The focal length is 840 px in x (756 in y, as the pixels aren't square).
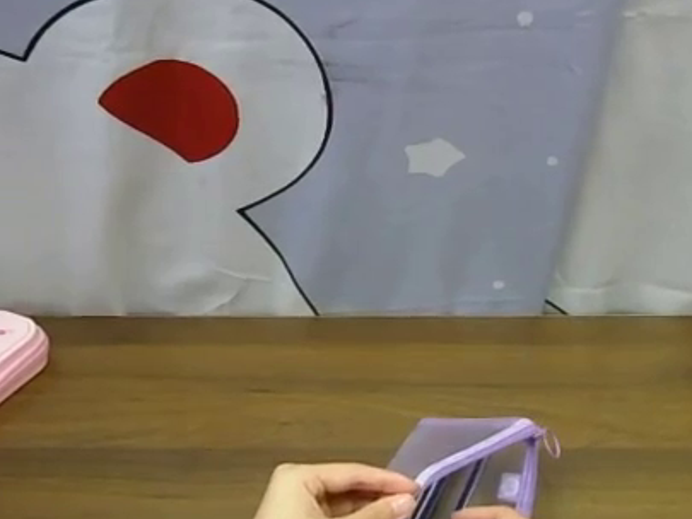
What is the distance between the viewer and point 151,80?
0.63 meters

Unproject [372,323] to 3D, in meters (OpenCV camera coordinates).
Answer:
(0.026, 0.066, 0.789)

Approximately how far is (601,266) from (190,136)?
1.254 ft

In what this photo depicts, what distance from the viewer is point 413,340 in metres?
0.78

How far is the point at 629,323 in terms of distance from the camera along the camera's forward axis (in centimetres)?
77.8

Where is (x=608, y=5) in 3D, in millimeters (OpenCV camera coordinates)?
(188, -201, 590)

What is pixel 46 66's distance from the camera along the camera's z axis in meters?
0.62

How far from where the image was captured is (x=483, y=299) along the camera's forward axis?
777mm

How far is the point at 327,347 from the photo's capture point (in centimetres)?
76.4

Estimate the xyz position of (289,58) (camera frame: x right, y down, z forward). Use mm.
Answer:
(-42, -168, 627)

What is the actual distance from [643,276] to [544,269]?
91 millimetres

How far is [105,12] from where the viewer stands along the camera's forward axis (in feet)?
1.97

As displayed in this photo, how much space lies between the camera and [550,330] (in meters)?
0.78

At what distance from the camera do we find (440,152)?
674 mm
